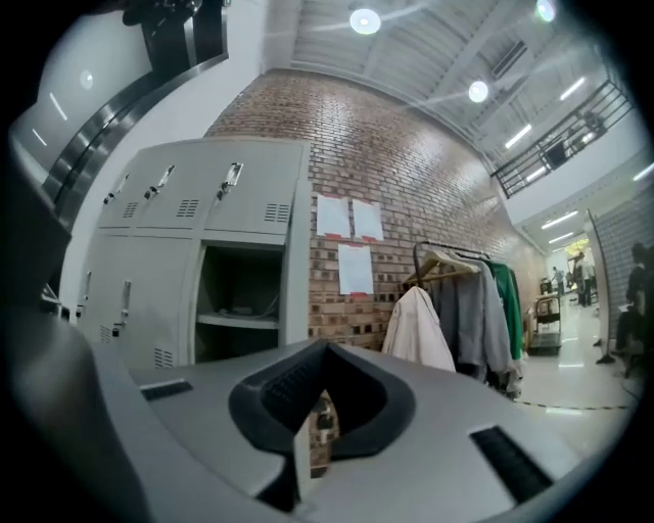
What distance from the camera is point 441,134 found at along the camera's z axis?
89.37 inches

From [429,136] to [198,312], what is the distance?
349.5 cm

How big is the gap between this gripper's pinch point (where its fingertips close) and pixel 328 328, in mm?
736

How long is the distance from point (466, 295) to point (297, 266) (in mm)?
846

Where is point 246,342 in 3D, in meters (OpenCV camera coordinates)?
(-0.372, 0.394, 0.615)

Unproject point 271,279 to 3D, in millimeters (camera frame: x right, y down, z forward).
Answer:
(-258, 99, 686)

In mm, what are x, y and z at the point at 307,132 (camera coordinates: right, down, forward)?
(-183, -1153, 1175)

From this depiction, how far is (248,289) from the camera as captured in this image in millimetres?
655

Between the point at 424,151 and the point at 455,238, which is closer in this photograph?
the point at 455,238

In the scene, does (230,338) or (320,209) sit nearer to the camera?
(230,338)

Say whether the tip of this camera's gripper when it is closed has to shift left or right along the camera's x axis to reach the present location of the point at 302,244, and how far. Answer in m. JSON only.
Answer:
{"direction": "left", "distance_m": 0.059}

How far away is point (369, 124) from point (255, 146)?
5.795ft

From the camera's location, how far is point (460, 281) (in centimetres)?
68.1

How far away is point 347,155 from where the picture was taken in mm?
1185

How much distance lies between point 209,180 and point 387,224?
105.5 centimetres

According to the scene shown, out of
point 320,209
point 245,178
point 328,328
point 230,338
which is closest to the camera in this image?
point 245,178

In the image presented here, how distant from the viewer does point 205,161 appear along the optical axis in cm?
42.3

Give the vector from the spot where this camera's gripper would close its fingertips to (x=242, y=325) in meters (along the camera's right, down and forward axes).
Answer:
(-0.222, 0.130, 0.262)

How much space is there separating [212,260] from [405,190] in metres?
1.472

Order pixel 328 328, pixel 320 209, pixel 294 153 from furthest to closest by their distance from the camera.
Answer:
1. pixel 320 209
2. pixel 328 328
3. pixel 294 153

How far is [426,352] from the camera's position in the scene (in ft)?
1.626

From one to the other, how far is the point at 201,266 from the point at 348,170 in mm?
1183

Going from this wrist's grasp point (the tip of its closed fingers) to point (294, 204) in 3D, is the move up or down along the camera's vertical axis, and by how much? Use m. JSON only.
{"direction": "up", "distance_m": 0.215}

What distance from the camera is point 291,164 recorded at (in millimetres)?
497

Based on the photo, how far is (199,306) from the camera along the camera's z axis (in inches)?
14.05

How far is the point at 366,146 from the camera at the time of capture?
51.21 inches

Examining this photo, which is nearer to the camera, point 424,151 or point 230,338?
point 230,338
